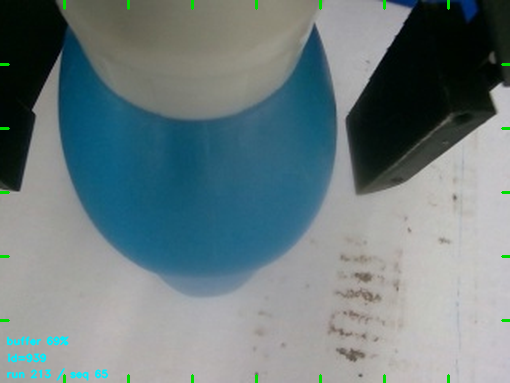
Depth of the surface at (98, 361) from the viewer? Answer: 186mm.
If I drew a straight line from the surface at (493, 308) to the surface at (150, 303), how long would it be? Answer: 209mm.
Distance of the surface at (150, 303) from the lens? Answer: 198mm.
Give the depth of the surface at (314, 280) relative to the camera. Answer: 215mm.
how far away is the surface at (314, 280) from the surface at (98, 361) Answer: 134mm.
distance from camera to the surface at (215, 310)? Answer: 202mm.
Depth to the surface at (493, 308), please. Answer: 224mm.
